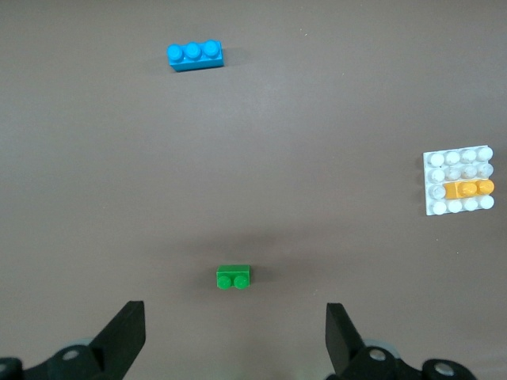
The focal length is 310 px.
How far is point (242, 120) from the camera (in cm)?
58.9
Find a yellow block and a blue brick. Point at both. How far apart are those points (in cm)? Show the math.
Yellow block: at (467, 189), depth ≈ 56.1 cm
Blue brick: at (194, 55), depth ≈ 52.7 cm
Offset in the image plane ≈ 54.7 cm
Depth offset = 56.1 − 52.7 = 3.4 cm
Straight-line distance = √(offset in the image plane² + depth offset²) = √(54.7² + 3.4²) = 54.8 cm
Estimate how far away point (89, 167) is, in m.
0.595
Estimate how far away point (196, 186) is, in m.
0.603
